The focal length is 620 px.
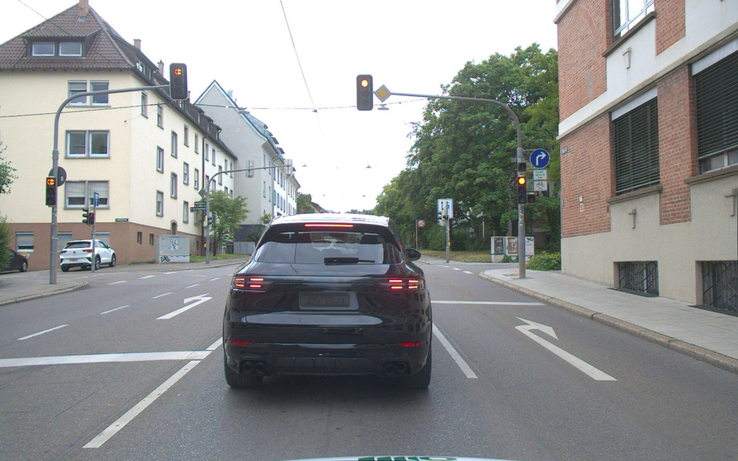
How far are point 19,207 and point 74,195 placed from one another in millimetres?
3231

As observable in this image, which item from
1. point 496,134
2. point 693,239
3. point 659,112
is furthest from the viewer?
point 496,134

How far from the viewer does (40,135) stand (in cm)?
3693

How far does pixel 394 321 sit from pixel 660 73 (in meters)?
10.7

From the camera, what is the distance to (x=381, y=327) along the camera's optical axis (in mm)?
5327

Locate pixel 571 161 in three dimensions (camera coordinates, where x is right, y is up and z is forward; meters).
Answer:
(6.05, 1.90, 19.08)

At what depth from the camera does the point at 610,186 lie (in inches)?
640

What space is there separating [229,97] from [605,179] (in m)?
58.4

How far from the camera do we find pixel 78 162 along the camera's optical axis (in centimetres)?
3689

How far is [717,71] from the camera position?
11637 mm

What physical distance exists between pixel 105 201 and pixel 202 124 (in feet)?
76.8

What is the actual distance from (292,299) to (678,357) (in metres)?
5.36

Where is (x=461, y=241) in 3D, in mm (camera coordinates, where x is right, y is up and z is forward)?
(8520, -1416, 61040)

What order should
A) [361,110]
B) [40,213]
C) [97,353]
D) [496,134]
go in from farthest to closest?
[496,134] > [40,213] > [361,110] > [97,353]

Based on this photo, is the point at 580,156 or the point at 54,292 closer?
the point at 54,292

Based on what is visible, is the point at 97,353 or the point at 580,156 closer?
the point at 97,353

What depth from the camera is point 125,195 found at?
36.9m

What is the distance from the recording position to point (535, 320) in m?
11.0

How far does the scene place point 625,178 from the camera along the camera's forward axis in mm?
15779

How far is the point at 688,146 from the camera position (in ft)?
40.9

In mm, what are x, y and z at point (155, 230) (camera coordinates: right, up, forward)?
(-14583, -228, 41128)

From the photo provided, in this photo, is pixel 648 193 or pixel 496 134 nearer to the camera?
pixel 648 193

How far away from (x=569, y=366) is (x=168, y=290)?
13.3m
